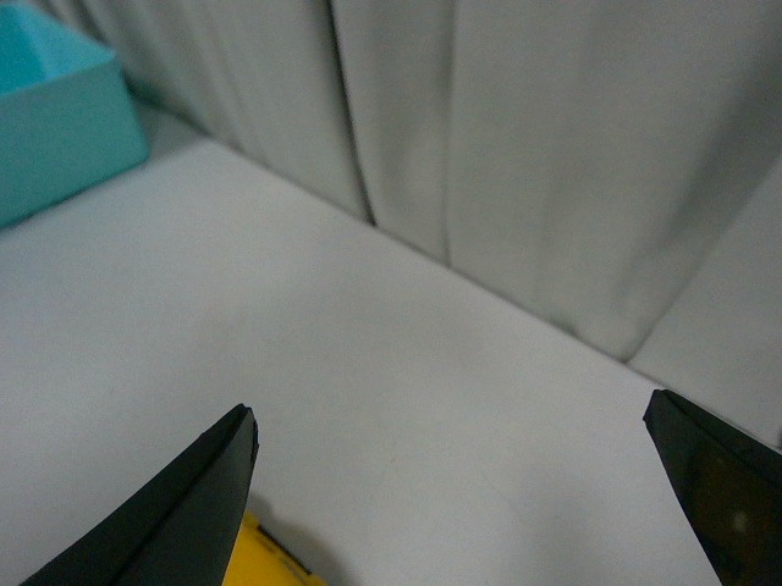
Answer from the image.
How far into the scene is the yellow beetle toy at (275, 565), counting from the camera in mm? Digits only.
252
What planar move lines the claw up with the yellow beetle toy at (275, 565), no forward motion in mm?
69 to the left, then 177 down
